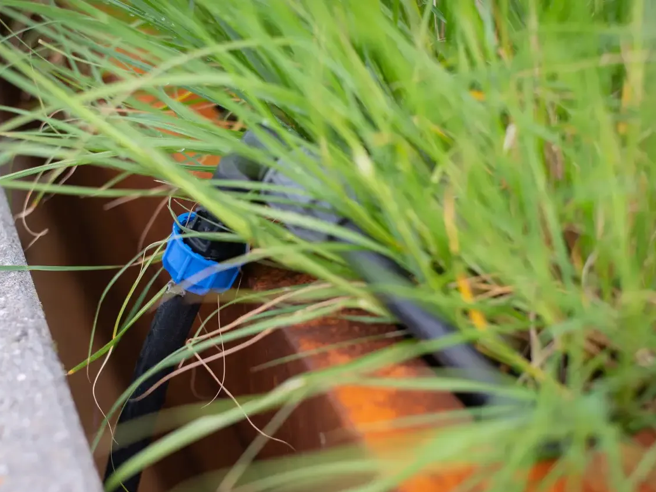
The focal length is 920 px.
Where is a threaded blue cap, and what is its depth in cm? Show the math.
Position in the image: (194, 264)
Opposite edges: (169, 239), (223, 291)
Size in the image = sqrt((223 - 169)**2 + (291 - 239)**2) = 75 px
Actual size ~ 2.7 cm
Distance from the camera = focal length * actual size / size in the image = 920 * 2.7 / 75 = 33.1 cm
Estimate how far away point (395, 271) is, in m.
0.301
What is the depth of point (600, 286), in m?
0.285
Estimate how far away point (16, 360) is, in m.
0.318
